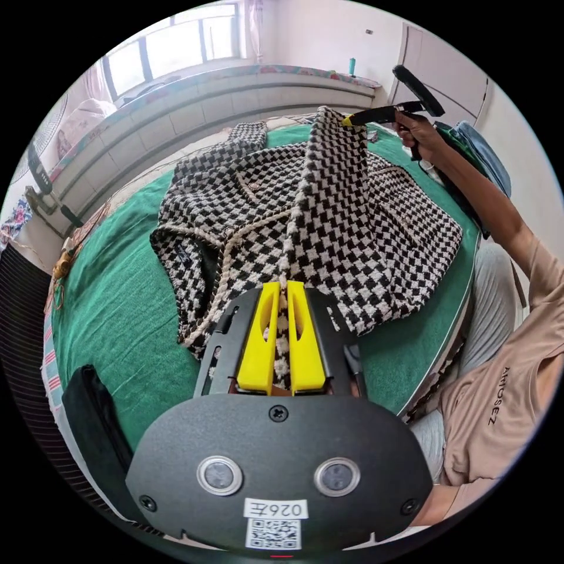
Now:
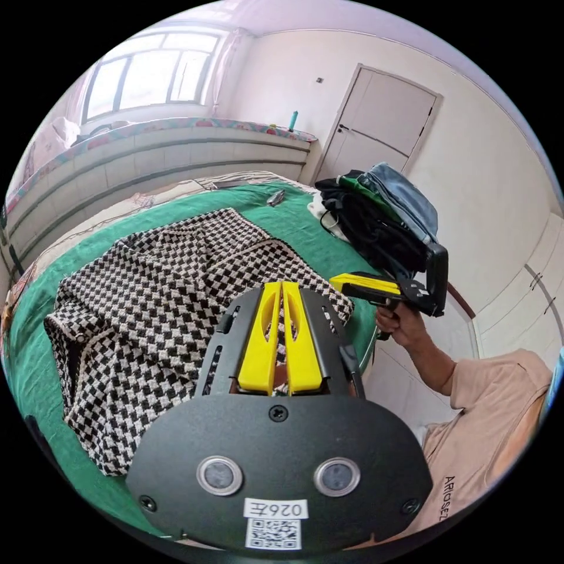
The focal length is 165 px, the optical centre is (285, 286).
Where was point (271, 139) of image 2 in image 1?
[336, 84]
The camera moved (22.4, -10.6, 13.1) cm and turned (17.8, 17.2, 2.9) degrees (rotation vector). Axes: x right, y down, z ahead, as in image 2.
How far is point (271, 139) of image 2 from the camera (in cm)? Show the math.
In image 1: (336, 84)
Lens distortion: too large to triangulate
Estimated depth ≈ 134.4 cm
